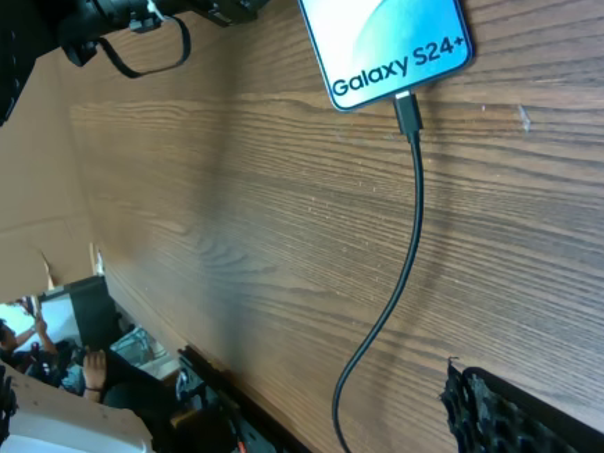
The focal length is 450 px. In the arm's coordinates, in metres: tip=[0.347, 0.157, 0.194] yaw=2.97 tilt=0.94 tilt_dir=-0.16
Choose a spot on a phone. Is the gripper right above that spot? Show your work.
Phone: pixel (385, 18)
Where the gripper would land: (601, 189)
Gap right in the image ≈ -0.111 m
Gap up in the image ≈ 0.070 m
Image right, in the arm's axes = (cos(yaw), sin(yaw)) = (cos(2.97), sin(2.97)) = (-0.985, 0.171)
Image up, in the arm's axes = (-sin(yaw), cos(yaw)) = (-0.171, -0.985)
Move = gap right × image right + gap up × image up = -0.111 × (-0.985, 0.171) + 0.070 × (-0.171, -0.985) = (0.097, -0.088) m
New position = tip + move = (0.347, 0.157) + (0.097, -0.088) = (0.444, 0.069) m
Length of the move = √(0.097² + (-0.088)²) = 0.131 m
Lined up (within 0.02 m)? 0.131 ≥ 0.02, so no
